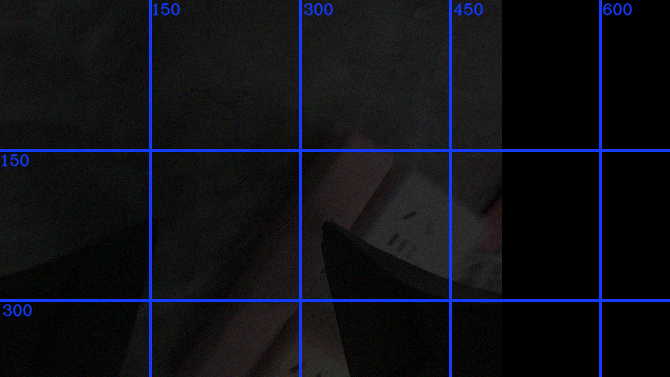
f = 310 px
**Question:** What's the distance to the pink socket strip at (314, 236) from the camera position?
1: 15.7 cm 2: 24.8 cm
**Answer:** 1

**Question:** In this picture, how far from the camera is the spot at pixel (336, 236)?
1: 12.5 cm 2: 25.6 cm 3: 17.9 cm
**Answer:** 1

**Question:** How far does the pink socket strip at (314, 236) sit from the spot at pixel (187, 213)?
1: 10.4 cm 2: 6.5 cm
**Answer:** 2

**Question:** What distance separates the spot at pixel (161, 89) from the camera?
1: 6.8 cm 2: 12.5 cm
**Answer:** 2

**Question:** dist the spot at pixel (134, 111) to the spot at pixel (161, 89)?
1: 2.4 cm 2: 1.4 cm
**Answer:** 2

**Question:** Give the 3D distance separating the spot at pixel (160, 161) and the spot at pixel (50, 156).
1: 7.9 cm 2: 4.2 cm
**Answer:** 2

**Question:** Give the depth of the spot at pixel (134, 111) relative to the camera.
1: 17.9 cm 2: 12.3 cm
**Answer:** 2

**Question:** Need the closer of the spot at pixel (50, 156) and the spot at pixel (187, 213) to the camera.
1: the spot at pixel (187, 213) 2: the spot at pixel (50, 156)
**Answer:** 2

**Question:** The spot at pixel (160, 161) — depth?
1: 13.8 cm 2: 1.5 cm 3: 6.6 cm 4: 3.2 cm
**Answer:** 1

